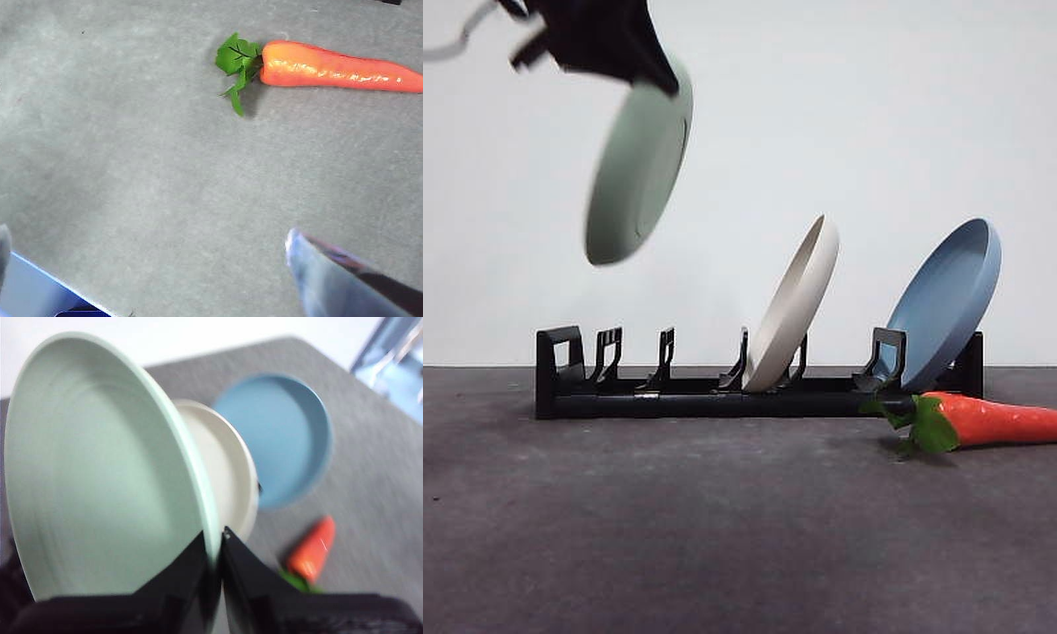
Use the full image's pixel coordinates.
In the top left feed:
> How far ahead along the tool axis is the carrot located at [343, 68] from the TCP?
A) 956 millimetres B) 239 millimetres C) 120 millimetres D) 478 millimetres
B
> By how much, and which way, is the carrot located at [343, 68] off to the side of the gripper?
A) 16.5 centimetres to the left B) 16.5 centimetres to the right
B
